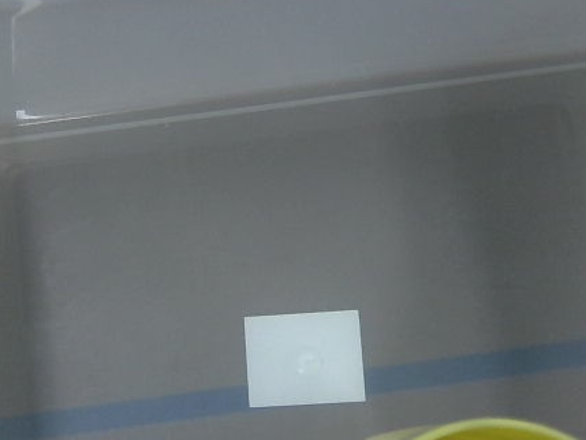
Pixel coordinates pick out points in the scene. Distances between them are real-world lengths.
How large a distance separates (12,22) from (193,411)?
0.152 m

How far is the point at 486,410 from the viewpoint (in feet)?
0.796

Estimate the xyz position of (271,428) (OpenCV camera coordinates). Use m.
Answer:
(-0.008, 0.080, 0.244)

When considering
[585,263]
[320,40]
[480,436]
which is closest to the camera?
[480,436]

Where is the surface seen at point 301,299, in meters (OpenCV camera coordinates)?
(0.003, 0.031, 0.249)

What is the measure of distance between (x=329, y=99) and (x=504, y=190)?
7.8cm

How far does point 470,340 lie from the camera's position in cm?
24.6

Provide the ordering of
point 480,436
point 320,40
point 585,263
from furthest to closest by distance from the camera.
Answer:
point 585,263 → point 320,40 → point 480,436

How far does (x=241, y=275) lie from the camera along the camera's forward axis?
0.251 m

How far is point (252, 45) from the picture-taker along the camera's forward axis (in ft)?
0.731

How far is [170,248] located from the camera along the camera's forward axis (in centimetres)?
25.3

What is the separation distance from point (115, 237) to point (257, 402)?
0.086 metres

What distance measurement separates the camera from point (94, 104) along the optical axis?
25.4 centimetres

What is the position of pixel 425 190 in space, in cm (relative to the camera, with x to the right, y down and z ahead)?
(5.2, -1.2, 25.2)

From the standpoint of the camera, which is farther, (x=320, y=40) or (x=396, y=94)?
(x=396, y=94)

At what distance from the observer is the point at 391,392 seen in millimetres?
244

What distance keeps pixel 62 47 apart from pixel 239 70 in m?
0.065

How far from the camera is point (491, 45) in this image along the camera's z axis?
0.245 m

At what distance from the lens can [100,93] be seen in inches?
9.66

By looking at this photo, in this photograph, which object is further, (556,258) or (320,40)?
(556,258)

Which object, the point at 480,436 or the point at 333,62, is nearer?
the point at 480,436

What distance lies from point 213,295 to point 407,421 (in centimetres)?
8.9

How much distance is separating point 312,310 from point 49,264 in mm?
107
